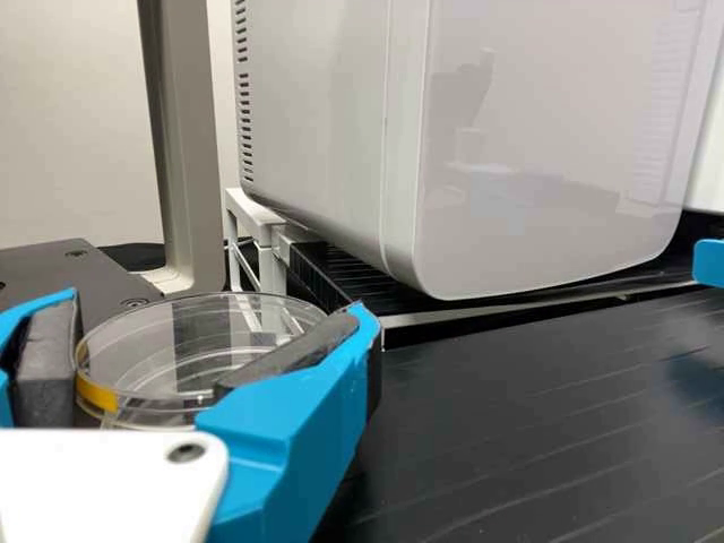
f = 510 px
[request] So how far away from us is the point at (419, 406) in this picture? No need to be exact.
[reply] It's about 0.21 m away.
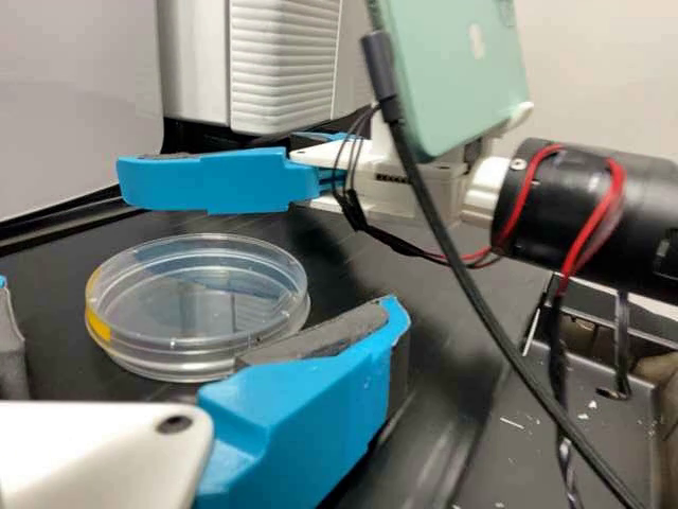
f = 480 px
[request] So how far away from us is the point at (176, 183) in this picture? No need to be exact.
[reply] It's about 0.25 m away.
